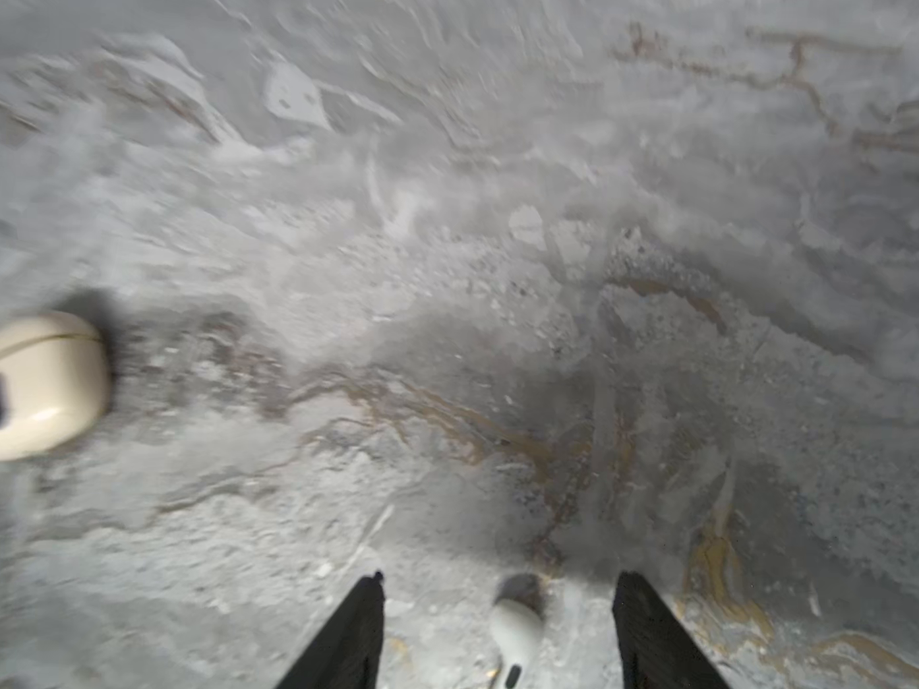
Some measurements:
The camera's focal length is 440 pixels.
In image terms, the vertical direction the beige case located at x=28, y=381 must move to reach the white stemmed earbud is down.
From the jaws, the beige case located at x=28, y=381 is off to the left as seen in the photo.
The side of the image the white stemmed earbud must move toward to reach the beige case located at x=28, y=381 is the left.
